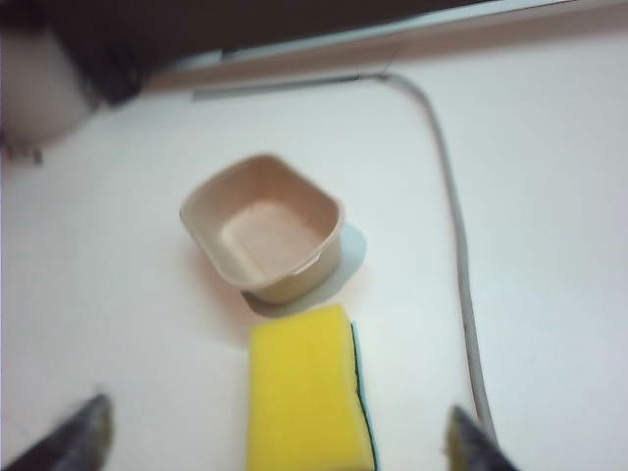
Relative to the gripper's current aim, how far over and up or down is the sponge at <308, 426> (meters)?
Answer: Right 0.001 m and down 0.142 m.
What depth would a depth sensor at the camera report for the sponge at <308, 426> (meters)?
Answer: About 0.252 m.
